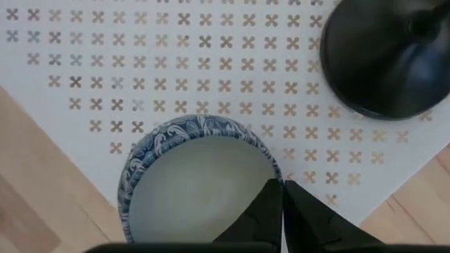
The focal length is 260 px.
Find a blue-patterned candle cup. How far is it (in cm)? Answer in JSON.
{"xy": [201, 167], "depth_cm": 10.8}
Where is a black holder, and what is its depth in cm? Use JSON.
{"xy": [394, 49], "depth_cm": 10.9}
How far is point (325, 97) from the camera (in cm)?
13.2
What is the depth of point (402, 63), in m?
0.110
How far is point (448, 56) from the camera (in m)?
0.114
